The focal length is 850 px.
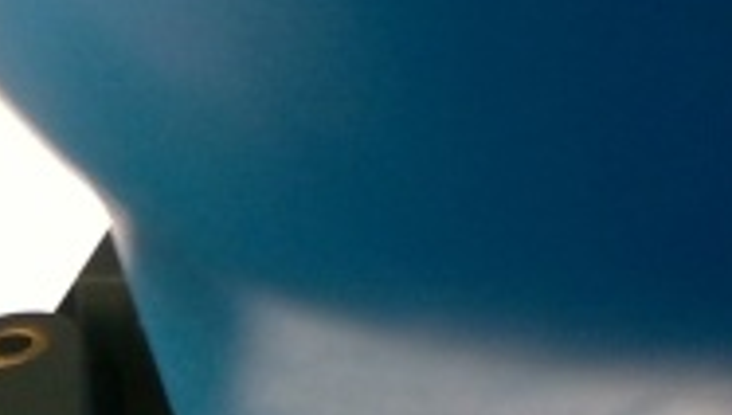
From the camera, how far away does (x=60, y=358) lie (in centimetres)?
7.4

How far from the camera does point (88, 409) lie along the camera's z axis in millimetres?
69

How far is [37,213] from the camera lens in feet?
1.137

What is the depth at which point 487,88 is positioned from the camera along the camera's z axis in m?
0.040

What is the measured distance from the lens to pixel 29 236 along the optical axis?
0.342 meters

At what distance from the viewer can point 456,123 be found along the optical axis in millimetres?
41

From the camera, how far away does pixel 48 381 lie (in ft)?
0.233

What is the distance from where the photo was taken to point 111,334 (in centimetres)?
8.4

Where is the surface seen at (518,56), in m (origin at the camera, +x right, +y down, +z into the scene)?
(0.007, -0.007, 0.039)

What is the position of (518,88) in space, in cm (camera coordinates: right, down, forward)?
(0.7, -0.6, 4.0)

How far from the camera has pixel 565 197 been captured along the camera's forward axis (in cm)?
4.2
